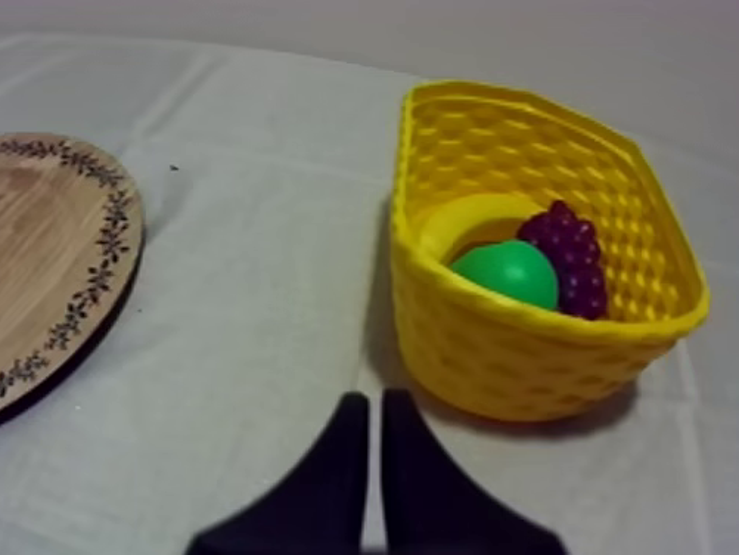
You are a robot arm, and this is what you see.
Given 40 cm, is the surface at [86, 28] nearer the camera than that? Yes or no?
=> no
Can you tell how far the surface at [173, 182] is from the camera? (in centimeters)
=> About 42.2 cm from the camera.
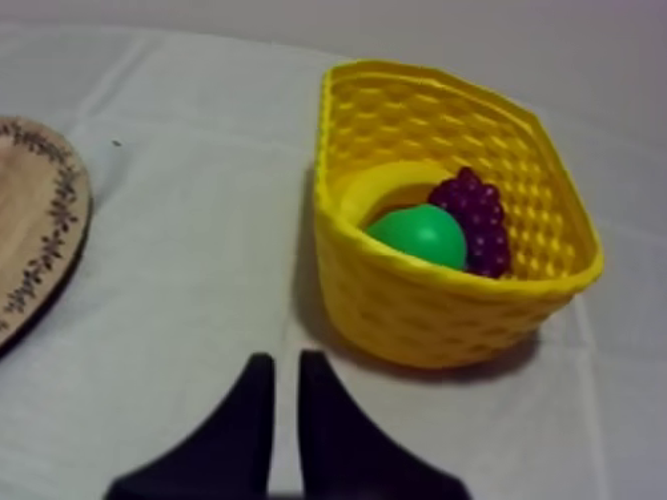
Given 13 cm, is the pear @ [418, 234] nearer the camera than that? Yes or no?
=> no
Can you tell how far the yellow basket @ [433, 317] is from the camera? (in centimeters)
=> About 26.1 cm from the camera.
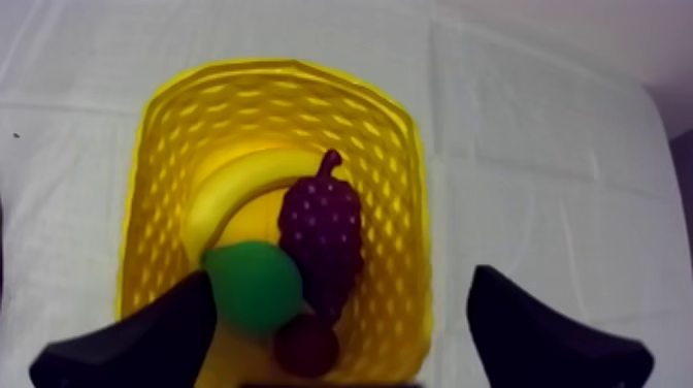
Given 40 cm, is the banana @ [232, 191] nearer the camera than that? Yes or no?
=> yes
Can you tell how far the pear @ [254, 286] is from the camera? (in centimeters)
=> About 23.7 cm from the camera.
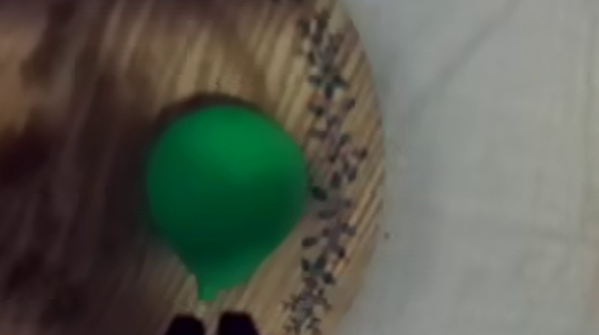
Given 60 cm, is the pear @ [224, 187] nearer the camera than that? Yes or no?
=> yes
Can you tell how far the surface at [425, 39] is from the camera? (in centimeters)
=> About 30.9 cm from the camera.
